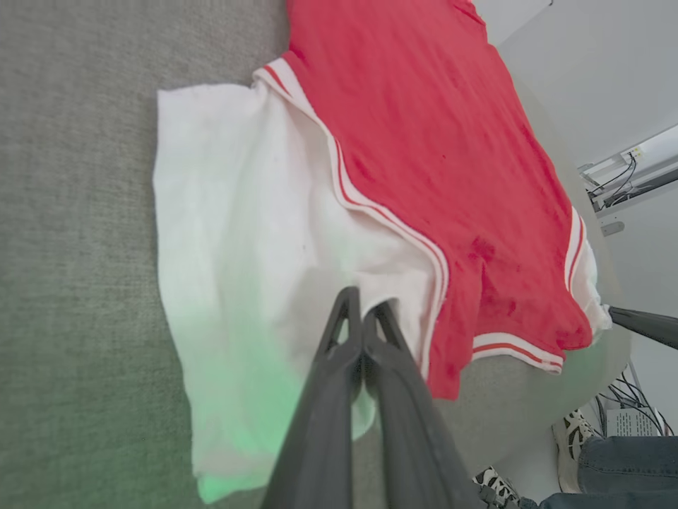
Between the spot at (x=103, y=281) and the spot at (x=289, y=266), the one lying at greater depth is the spot at (x=289, y=266).
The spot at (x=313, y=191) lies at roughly 6 in from the camera.
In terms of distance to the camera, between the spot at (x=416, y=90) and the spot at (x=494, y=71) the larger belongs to the spot at (x=494, y=71).
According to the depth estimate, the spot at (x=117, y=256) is 5 in from the camera.
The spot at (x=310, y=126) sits 7 in from the camera.
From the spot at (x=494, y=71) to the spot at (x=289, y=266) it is 14 in.
